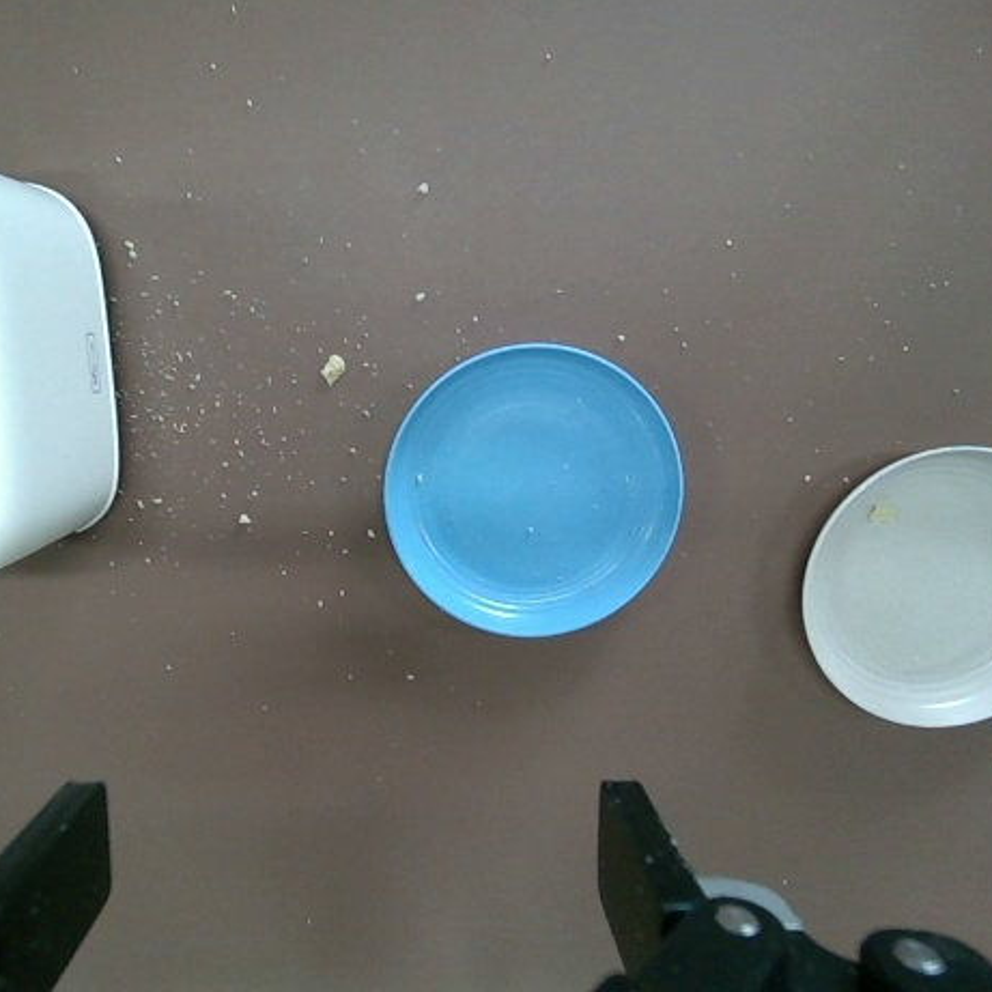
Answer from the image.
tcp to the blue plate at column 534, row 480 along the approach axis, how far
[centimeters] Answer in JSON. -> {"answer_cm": 40.8}
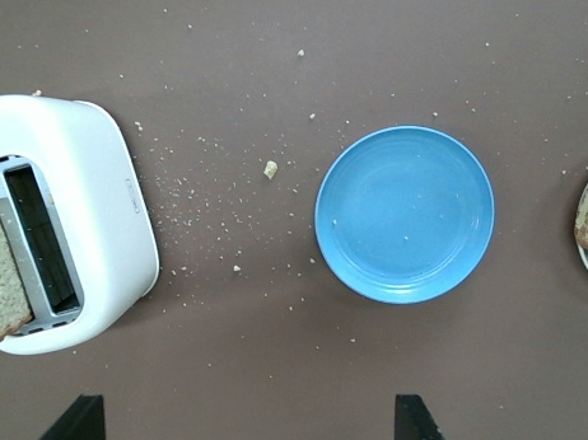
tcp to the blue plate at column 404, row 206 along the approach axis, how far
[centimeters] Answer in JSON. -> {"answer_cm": 39.9}
